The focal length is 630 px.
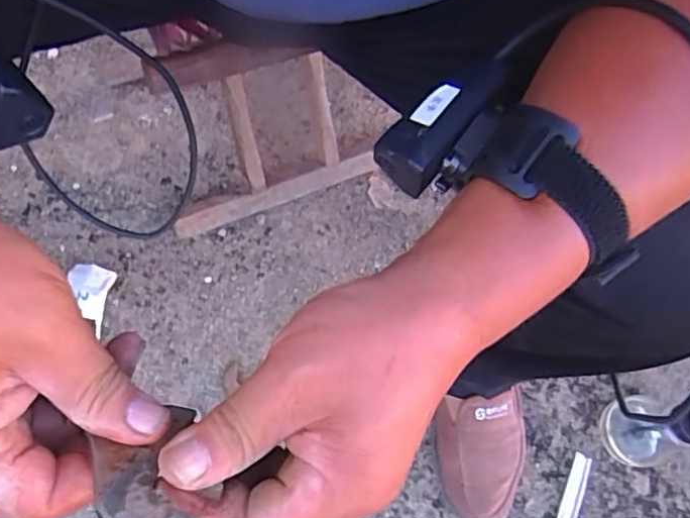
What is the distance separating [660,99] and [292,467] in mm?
208

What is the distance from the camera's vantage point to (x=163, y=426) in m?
0.232

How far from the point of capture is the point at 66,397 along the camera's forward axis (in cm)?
22.0

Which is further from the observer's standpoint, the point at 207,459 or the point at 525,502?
the point at 525,502

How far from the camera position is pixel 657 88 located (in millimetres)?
269

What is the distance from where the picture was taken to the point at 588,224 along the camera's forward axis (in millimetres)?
269

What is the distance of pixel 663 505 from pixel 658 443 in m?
0.072

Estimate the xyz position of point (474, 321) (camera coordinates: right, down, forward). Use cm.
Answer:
(5.1, 2.5, 25.3)

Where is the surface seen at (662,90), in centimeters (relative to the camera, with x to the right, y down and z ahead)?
(12.9, -6.8, 26.8)

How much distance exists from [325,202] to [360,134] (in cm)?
12.4

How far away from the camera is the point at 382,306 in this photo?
24.5 centimetres

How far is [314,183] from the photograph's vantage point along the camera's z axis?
0.815 metres

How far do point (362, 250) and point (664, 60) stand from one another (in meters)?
0.567

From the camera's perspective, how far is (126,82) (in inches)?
32.20

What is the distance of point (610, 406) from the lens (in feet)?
2.633

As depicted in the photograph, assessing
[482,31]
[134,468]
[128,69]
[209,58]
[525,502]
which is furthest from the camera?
[128,69]

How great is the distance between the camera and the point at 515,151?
27.3cm

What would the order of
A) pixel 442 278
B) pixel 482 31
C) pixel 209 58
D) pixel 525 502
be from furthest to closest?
pixel 525 502
pixel 209 58
pixel 482 31
pixel 442 278

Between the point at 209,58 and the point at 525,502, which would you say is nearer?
the point at 209,58

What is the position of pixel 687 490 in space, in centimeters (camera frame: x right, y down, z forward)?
(41.6, 28.3, 79.0)

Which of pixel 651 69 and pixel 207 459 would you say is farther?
pixel 651 69

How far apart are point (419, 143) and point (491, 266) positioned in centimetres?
7.9

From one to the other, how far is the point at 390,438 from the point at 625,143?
0.504ft
